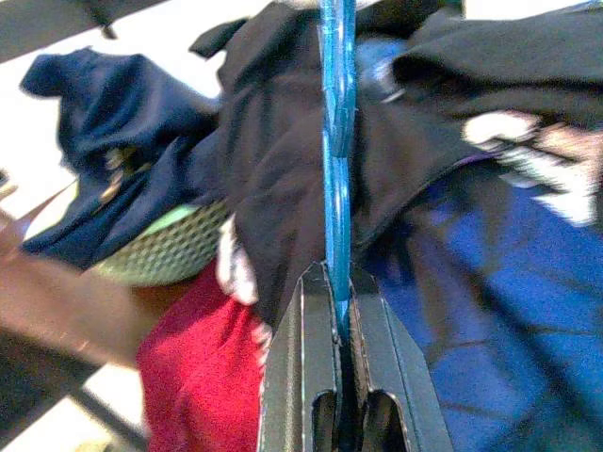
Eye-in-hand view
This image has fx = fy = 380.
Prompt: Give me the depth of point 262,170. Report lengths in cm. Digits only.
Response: 18.2

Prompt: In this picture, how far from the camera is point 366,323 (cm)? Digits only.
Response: 8.0

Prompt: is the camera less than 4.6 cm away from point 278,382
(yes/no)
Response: No

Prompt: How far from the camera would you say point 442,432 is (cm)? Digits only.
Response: 6.2

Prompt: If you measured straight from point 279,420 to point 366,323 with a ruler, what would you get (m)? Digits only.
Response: 0.027

